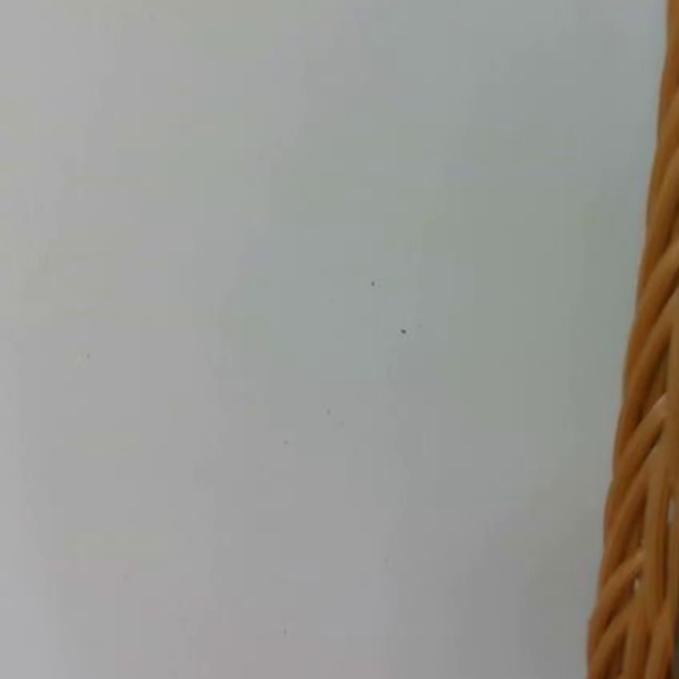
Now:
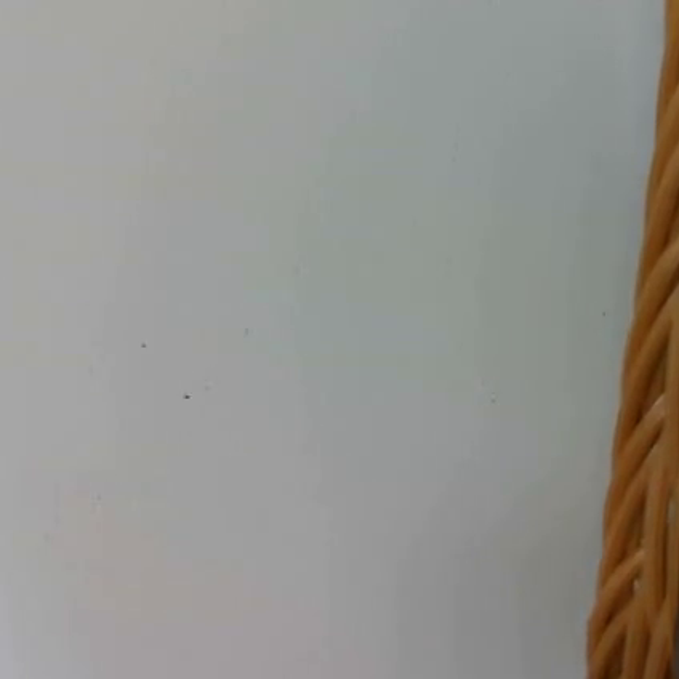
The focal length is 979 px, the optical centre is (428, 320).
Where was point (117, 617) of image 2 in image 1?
[335, 520]
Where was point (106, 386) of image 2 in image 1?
[343, 314]
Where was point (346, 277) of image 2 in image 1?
[546, 233]
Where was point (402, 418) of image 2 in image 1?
[584, 365]
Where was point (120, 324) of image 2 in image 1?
[359, 260]
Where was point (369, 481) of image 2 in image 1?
[552, 420]
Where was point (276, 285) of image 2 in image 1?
[487, 236]
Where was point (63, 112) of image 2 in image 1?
[329, 71]
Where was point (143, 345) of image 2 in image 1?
[375, 280]
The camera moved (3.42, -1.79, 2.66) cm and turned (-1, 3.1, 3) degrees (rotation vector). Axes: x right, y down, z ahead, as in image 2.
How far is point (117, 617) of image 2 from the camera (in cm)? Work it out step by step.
Same point in image 1: (335, 520)
Lens distortion: small
Corrected for the turn = (335, 520) rotated by (1, -3.1, -3) degrees = (292, 509)
Shift in x = 292 − 117 = 175 px
Pixels from centre = 292 − 428 = -136 px
Depth = (focal length × move right − pixels from centre × move ahead) ÷ shift = (979 × 3.42 − (-136) × 2.66) ÷ 175 = (3348.18 − (-361.76)) ÷ 175 = 3709.94 ÷ 175 = 21.2 cm
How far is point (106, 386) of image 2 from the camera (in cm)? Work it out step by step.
Same point in image 1: (343, 314)
Lens distortion: small
Corrected for the turn = (343, 314) rotated by (1, -3.1, -3) degrees = (289, 303)
Shift in x = 289 − 106 = 183 px
Pixels from centre = 289 − 428 = -139 px
Depth = (focal length × move right − pixels from centre × move ahead) ÷ shift = (979 × 3.42 − (-139) × 2.66) ÷ 183 = (3348.18 − (-369.74)) ÷ 183 = 3717.92 ÷ 183 = 20.3 cm
